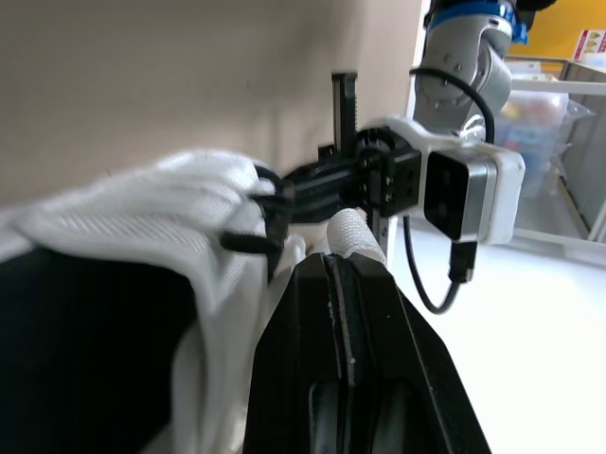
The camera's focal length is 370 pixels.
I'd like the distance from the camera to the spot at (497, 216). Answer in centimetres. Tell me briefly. The spot at (497, 216) lies at roughly 17.4 centimetres from the camera.
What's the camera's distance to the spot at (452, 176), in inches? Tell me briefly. The range from the camera to the spot at (452, 176) is 7.0 inches.
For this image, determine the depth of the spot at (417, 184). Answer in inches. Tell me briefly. Measured from the camera, the spot at (417, 184) is 7.8 inches away.
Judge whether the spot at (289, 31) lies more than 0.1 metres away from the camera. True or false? true
